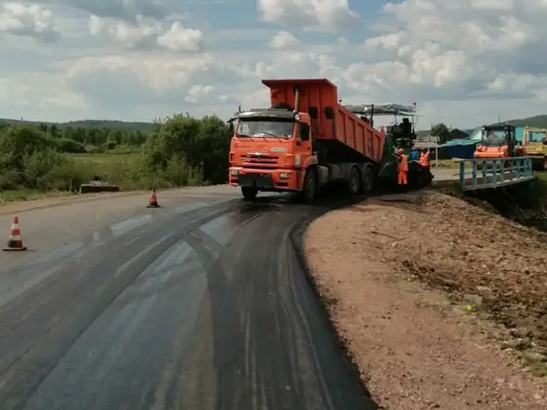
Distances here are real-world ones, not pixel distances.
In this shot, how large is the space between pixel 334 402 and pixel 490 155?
36974 mm

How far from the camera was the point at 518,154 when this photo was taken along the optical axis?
43.9 m

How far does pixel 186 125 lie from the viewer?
1735 inches

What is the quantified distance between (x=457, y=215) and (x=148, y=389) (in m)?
19.1

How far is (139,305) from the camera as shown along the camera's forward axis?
904 cm

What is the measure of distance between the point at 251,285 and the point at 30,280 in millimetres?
2886

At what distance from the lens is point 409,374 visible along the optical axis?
23.0 ft

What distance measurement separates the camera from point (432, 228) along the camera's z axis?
19.9 meters

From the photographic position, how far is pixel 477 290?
12.4m

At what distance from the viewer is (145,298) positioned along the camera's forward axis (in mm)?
9395

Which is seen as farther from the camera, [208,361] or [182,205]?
[182,205]

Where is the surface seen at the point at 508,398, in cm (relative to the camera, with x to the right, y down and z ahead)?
(192, 159, 653)

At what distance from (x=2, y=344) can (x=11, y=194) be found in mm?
31738

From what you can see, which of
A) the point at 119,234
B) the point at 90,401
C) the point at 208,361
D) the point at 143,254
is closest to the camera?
the point at 90,401

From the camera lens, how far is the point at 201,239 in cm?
1443

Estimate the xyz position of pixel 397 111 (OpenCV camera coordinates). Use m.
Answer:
(4.41, -3.33, 28.31)

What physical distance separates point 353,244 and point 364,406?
347 inches

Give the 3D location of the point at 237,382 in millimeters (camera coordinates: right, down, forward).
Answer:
(-294, 1435, 6401)

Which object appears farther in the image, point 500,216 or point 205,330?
point 500,216

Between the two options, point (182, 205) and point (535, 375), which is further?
point (182, 205)

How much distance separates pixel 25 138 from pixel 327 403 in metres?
49.3

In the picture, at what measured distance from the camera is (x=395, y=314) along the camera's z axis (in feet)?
30.7

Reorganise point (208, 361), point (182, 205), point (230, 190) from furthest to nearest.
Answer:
point (230, 190) → point (182, 205) → point (208, 361)
